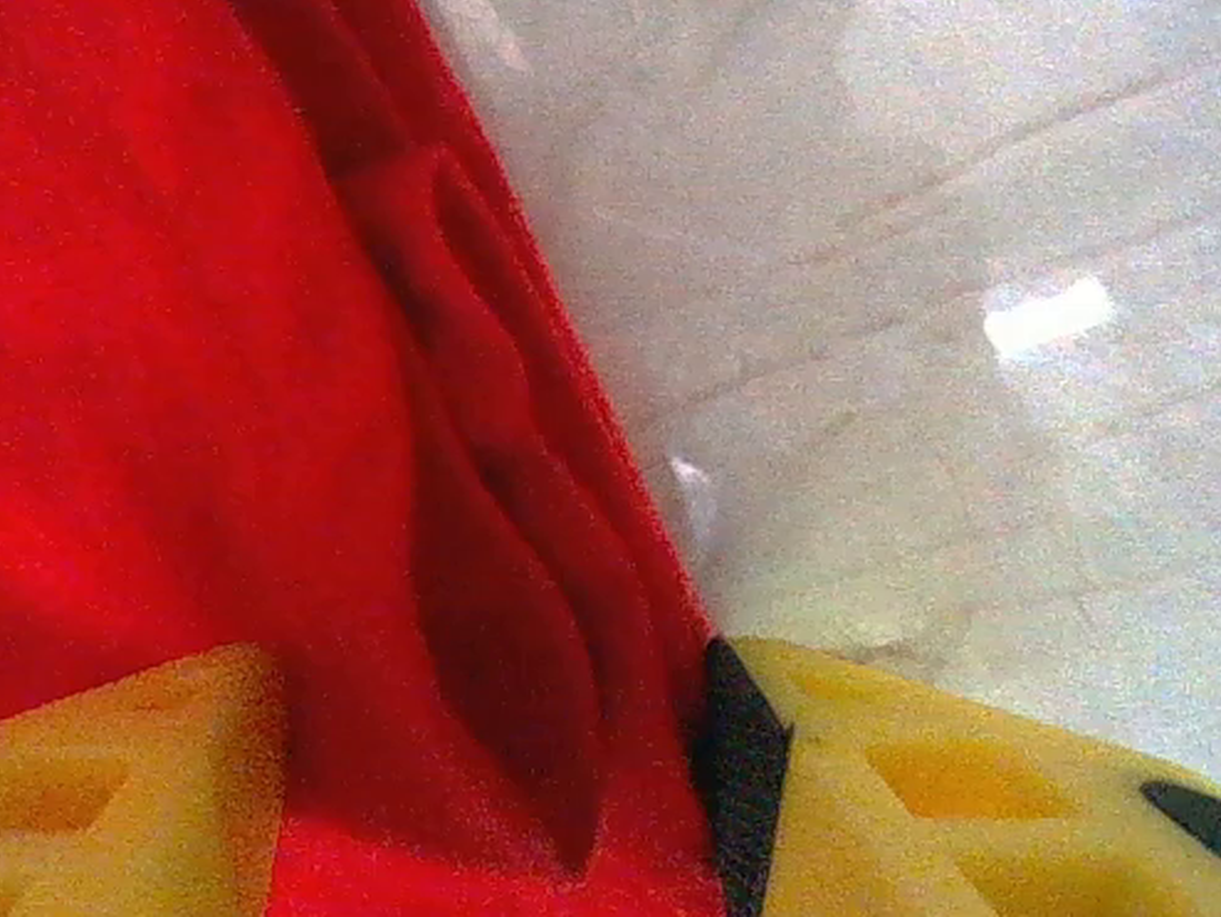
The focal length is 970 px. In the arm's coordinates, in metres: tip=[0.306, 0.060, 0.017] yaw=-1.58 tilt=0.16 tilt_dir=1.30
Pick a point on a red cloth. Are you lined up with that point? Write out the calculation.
Red cloth: at (134, 337)
Where the gripper would land: (493, 693)
Gap right in the picture ≈ -0.032 m
Gap up in the picture ≈ 0.036 m
Picture right, in the arm's axes = (cos(yaw), sin(yaw)) = (cos(-1.58), sin(-1.58)) = (-0.009, -1.000)
Picture up, in the arm's axes = (-sin(yaw), cos(yaw)) = (1.000, -0.009)
Move = gap right × picture right + gap up × picture up = -0.032 × (-0.009, -1.000) + 0.036 × (1.000, -0.009) = (0.036, 0.032) m
New position = tip + move = (0.306, 0.060) + (0.036, 0.032) = (0.342, 0.092) m
Distance to move = √(0.036² + 0.032²) = 0.048 m
Lined up (within 0.02 m)? 0.048 ≥ 0.02, so no
